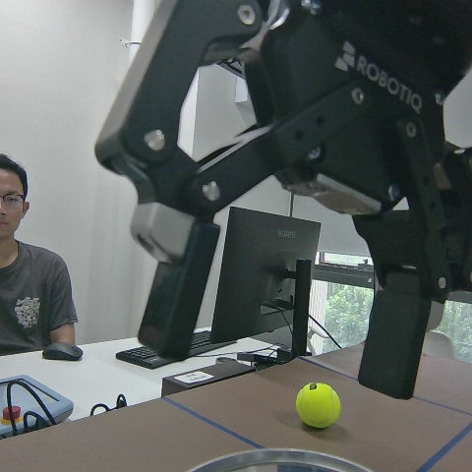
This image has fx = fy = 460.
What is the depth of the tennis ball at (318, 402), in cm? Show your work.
Real span ≈ 6.4 cm
Endpoints: (318, 383), (318, 427)
Span in the image = 427 - 383 = 44 px
Distance from the camera = focal length × real span / span in the image = 460 × 6.4 / 44 = 66.9 cm
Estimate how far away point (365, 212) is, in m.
0.16
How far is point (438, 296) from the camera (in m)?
0.17
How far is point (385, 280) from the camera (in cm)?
18.0
